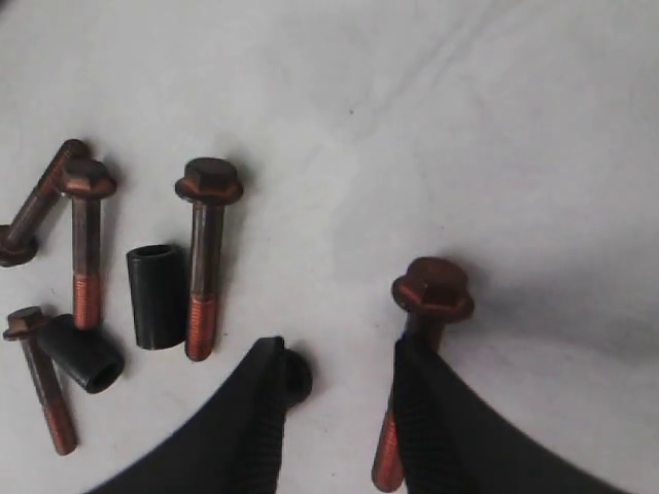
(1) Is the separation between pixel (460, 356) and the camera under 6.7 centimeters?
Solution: Nope
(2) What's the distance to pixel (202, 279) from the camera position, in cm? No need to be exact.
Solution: Roughly 17 centimeters
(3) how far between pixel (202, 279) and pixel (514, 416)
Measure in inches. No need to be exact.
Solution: Roughly 4 inches
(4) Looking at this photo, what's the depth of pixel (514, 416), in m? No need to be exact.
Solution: Roughly 0.13 meters
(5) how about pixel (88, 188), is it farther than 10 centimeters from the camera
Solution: Yep
